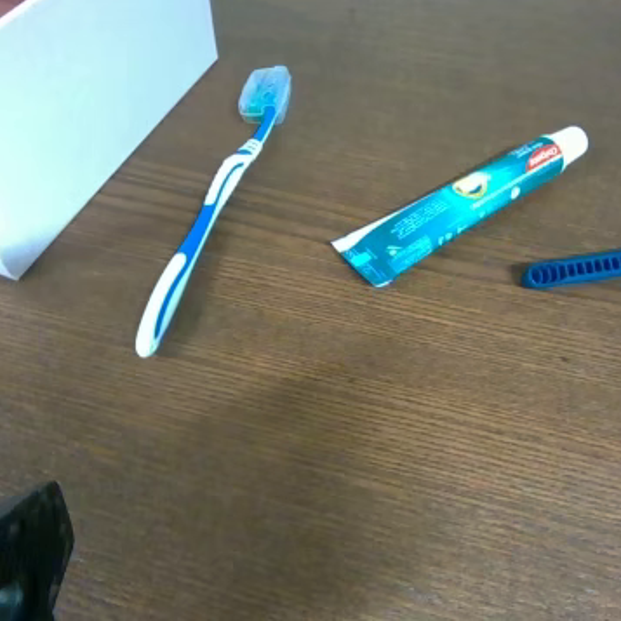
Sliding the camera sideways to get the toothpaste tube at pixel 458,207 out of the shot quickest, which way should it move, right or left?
Left
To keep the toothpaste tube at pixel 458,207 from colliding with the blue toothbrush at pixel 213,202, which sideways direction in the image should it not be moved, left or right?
Left
